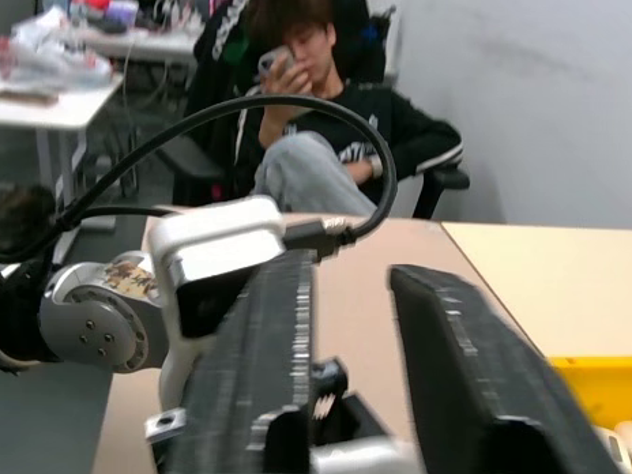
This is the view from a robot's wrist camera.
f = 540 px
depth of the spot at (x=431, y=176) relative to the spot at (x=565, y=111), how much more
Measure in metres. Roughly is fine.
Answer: 0.22m
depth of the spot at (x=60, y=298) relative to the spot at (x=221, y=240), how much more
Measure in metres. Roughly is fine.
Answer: 0.10m
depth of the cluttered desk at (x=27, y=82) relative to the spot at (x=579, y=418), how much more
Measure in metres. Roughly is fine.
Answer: 1.42m
